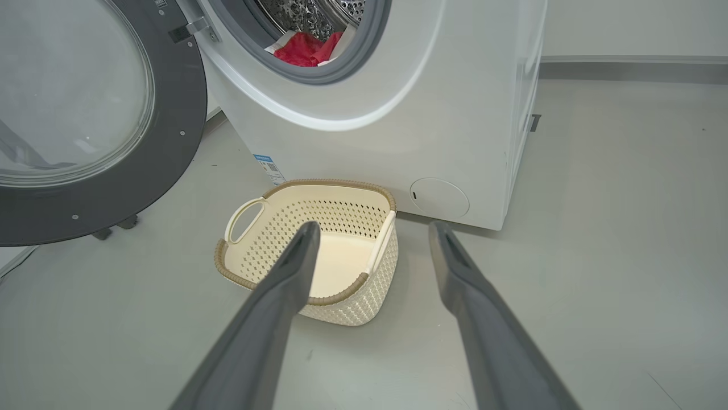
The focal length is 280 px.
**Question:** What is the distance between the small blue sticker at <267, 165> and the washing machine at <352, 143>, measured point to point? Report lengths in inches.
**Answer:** 11.8 in

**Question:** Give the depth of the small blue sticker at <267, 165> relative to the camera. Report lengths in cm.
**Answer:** 67.7 cm

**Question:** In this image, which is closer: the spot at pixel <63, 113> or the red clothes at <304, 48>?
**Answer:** the spot at pixel <63, 113>

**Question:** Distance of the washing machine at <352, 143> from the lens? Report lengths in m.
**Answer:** 0.470 m

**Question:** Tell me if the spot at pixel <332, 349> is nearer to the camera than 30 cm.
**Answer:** no

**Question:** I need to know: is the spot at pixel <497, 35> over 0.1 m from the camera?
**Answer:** yes

